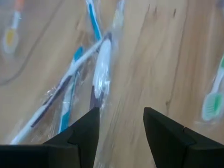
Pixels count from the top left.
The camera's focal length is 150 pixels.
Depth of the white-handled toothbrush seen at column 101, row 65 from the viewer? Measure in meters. 0.178 m
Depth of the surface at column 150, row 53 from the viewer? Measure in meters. 0.187 m
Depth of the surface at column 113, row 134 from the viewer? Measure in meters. 0.152 m
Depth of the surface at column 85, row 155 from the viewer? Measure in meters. 0.063 m
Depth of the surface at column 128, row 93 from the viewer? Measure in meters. 0.168 m
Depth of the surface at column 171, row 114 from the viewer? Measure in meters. 0.160 m
